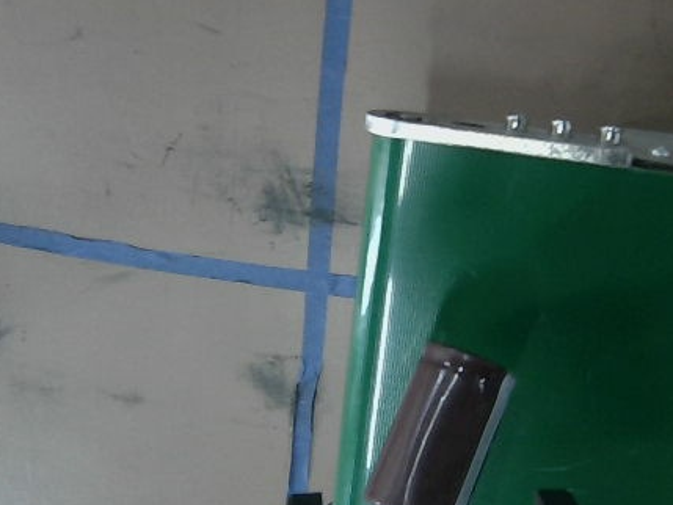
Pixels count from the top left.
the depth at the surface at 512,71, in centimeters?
Maybe 28.4 centimeters.

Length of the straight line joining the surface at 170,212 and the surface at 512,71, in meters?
My estimate is 0.163 meters.

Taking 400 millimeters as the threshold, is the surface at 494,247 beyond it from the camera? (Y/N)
N

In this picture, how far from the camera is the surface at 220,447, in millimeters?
368 millimeters or so.

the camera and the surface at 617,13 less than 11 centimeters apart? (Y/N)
N

